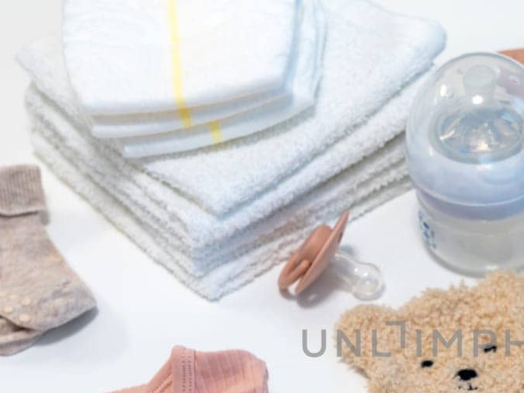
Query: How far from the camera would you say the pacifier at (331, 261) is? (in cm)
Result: It's 80.3 cm away.
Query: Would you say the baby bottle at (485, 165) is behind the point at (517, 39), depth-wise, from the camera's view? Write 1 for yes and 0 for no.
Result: 0
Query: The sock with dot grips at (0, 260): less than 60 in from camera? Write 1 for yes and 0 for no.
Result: 1
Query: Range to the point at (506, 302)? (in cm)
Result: Looks like 77.9 cm.
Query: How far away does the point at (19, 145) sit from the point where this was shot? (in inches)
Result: It's roughly 35.0 in from the lens.
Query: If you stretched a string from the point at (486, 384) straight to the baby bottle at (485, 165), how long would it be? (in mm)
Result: ~94 mm
